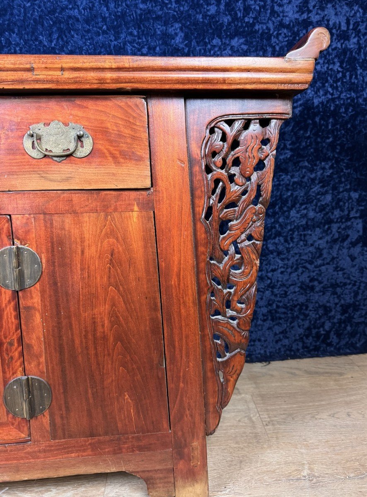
Please report the distance between the lens and the door stile located at 31,326. Use a full sentence.
The door stile located at 31,326 is at a depth of 116.7 cm.

From the brass hinge plate located at 27,396, how far is the cabinet door panel located at 100,323? Use a full sentence.
In the real scene, the brass hinge plate located at 27,396 and the cabinet door panel located at 100,323 are separated by 19.7 cm, point to point.

What's the distance to the surface at 73,182 from the camera position? Use a full sentence.
The surface at 73,182 sits 114.1 cm from the camera.

Looking at this photo, what's the depth of the brass drawer handle? Use a full sentence.
The brass drawer handle has a depth from the camera of 112.3 cm.

Between the door stile located at 31,326 and the brass drawer handle located at 57,141, what's the distance? Use a full sentence.
The straight-line distance between the door stile located at 31,326 and the brass drawer handle located at 57,141 is 35.0 cm.

